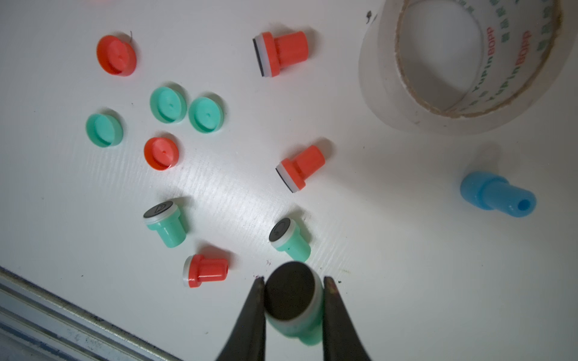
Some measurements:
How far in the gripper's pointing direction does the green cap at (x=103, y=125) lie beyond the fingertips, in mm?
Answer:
109 mm.
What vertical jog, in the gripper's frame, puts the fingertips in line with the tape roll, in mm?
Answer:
Up by 103 mm.
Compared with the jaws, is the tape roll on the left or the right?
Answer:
Right.
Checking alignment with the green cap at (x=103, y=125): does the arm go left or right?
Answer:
Left.
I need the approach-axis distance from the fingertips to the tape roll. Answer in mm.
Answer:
74 mm.
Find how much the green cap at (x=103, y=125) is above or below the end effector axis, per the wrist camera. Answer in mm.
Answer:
Up by 47 mm.
